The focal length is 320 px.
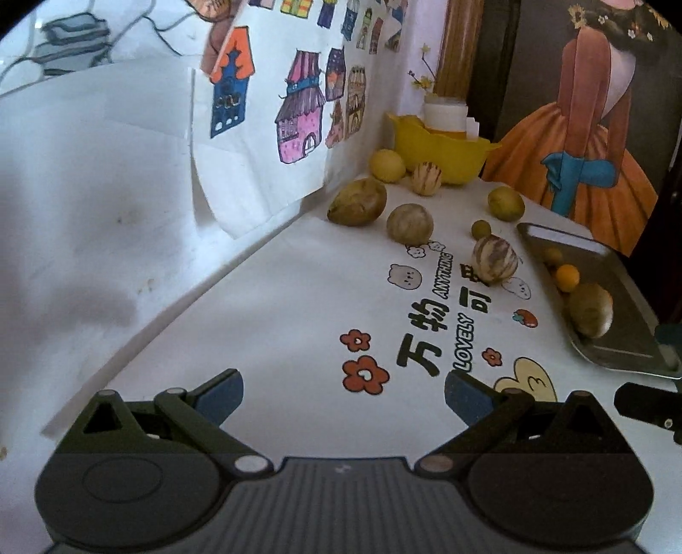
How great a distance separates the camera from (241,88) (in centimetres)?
18.2

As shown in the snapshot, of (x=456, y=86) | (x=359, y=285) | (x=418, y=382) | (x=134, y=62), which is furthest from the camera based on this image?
(x=456, y=86)

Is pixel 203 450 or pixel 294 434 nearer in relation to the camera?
pixel 203 450

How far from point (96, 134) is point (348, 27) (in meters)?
0.30

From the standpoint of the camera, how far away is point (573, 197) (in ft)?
2.40

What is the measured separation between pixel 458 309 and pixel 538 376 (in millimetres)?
94

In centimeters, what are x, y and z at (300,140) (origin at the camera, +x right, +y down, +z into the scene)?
(-4.2, -15.1, 28.0)

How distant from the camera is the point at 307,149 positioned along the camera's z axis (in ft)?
0.97

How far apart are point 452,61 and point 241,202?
0.60m

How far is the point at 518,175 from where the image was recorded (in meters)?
0.78

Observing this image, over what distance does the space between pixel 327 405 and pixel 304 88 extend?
0.883 ft

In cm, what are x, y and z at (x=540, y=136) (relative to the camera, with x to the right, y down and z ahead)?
(55.7, -45.2, 68.0)

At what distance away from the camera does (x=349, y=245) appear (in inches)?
12.67

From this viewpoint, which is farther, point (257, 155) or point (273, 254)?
point (273, 254)

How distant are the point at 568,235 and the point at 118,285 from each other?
0.59m

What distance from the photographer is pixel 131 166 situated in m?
0.13

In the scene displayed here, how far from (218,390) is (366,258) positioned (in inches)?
8.91

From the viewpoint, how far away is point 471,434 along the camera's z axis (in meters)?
0.07

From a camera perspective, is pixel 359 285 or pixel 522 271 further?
pixel 522 271

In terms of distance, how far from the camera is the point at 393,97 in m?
0.53

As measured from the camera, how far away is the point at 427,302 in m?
0.27

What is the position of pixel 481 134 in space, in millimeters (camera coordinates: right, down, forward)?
(395, -464, 758)

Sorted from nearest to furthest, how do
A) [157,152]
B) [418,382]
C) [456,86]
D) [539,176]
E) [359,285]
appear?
[157,152] → [418,382] → [359,285] → [456,86] → [539,176]
